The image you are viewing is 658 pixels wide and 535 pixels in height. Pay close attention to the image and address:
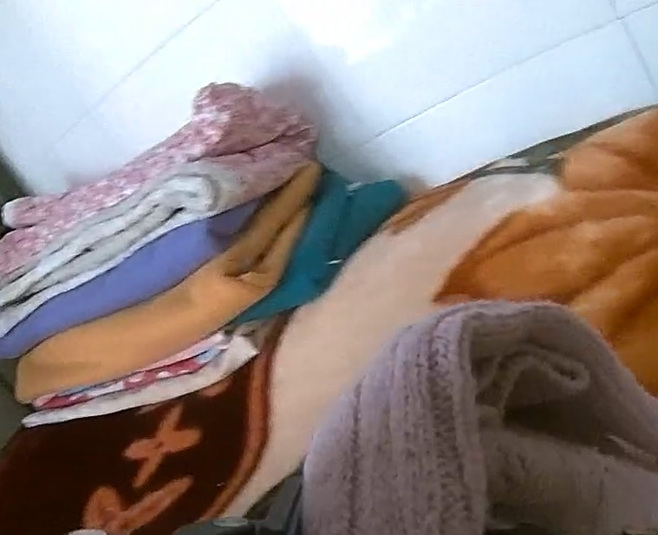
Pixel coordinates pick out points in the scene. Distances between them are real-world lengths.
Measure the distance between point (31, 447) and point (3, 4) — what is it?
0.628 m

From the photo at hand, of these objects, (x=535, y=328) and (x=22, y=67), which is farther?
(x=22, y=67)

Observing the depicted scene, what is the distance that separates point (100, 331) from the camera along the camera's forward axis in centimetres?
71.8

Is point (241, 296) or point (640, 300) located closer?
point (640, 300)

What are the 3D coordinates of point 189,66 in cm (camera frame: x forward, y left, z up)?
(80.4, 18.2, 26.4)

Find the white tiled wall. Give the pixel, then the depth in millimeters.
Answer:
[367, 15], 709 millimeters

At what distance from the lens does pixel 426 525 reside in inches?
3.67

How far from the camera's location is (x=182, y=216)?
2.081ft

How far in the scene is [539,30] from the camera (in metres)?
0.661

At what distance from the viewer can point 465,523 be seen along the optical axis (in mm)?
91

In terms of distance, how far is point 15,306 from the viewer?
0.774m

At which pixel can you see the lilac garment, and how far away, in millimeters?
(454, 446), 101 millimeters

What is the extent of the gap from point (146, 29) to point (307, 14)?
8.74 inches

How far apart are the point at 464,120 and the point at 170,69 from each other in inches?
15.10

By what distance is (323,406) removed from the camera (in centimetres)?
53.0

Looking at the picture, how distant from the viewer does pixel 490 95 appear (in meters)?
0.721

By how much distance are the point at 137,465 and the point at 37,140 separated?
0.575m

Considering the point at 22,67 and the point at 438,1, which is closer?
the point at 438,1

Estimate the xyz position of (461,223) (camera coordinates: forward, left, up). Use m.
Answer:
(0.592, -0.122, 0.042)
